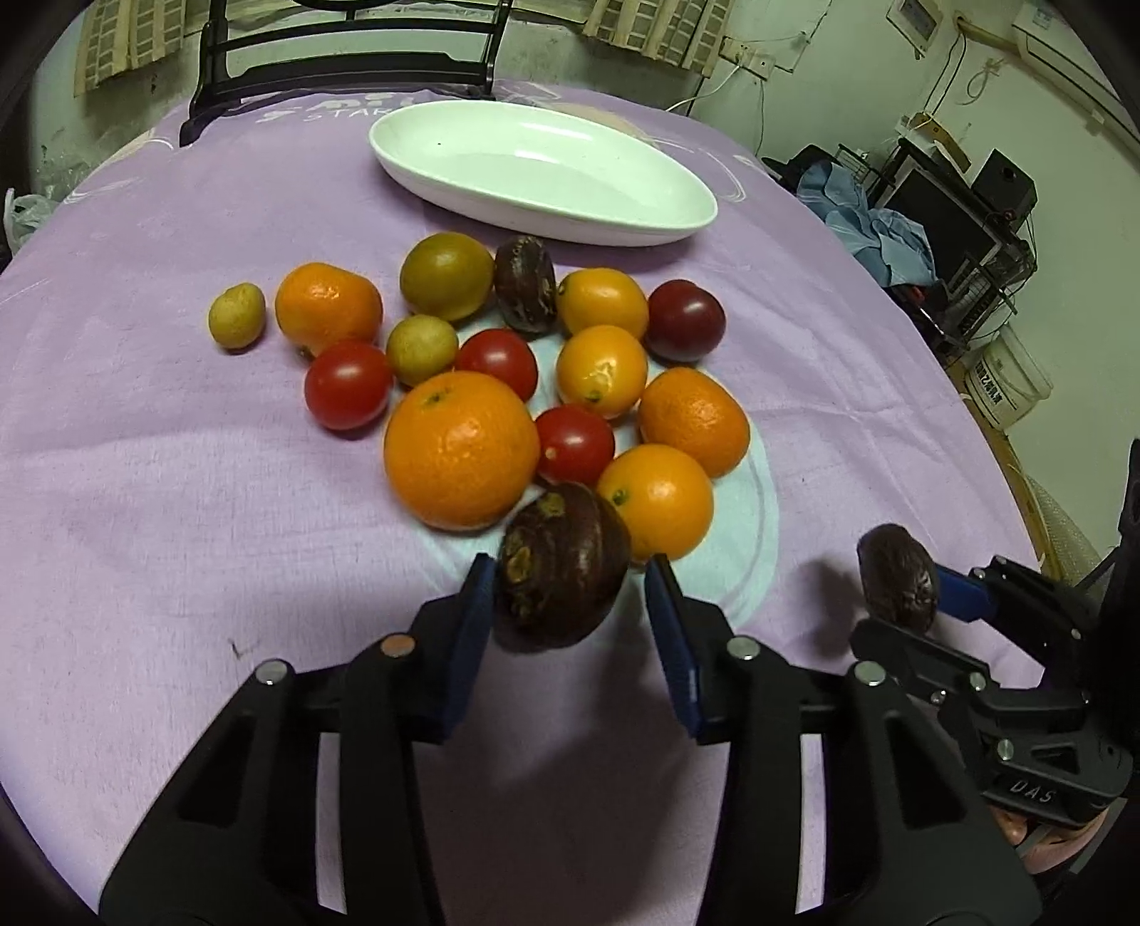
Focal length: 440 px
- the dark wrinkly passion fruit @ (563, 554) width (real): 1.3 inches.
- the white plate depth value: 11.2 inches.
- the white plate @ (524, 168)–the dark wrinkly passion fruit @ (563, 554) distance: 12.0 inches.
